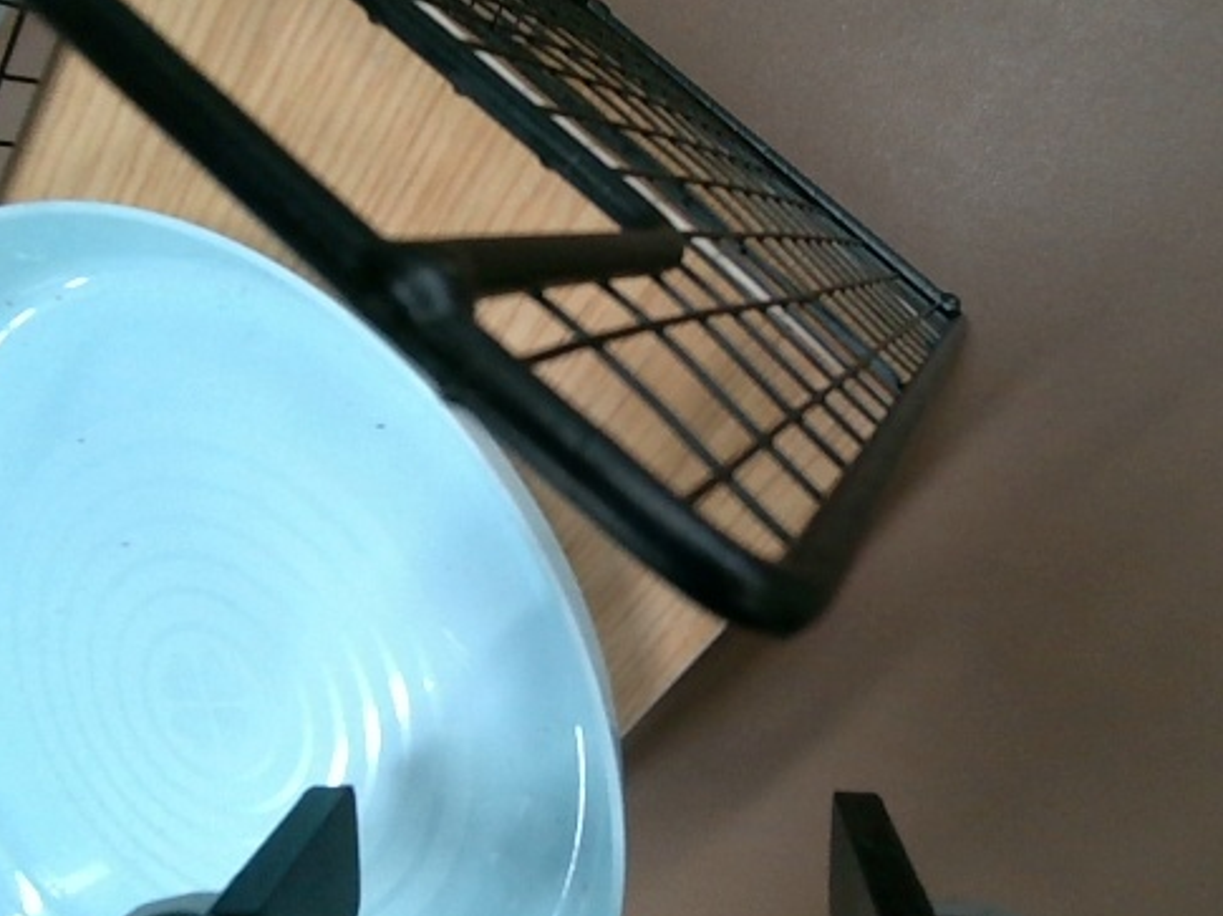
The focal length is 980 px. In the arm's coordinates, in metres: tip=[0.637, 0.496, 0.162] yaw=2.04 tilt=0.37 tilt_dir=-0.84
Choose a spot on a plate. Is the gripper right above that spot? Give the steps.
Plate: at (192, 563)
Going straight down, the gripper lands at: (602, 828)
Gap right in the image ≈ -0.078 m
Gap up in the image ≈ 0.041 m
Image right, in the arm's axes = (cos(yaw), sin(yaw)) = (cos(2.04), sin(2.04)) = (-0.452, 0.892)
Image up, in the arm's axes = (-sin(yaw), cos(yaw)) = (-0.892, -0.452)
Move = gap right * image right + gap up * image up = -0.078 * (-0.452, 0.892) + 0.041 * (-0.892, -0.452) = (-0.001, -0.088) m
Target = tip + move = (0.637, 0.496) + (-0.001, -0.088) = (0.636, 0.408) m
Distance to move = sqrt((-0.001)^2 + (-0.088)^2) = 0.088 m
Lined up (within 0.02 m)? 0.088 >= 0.02, so no
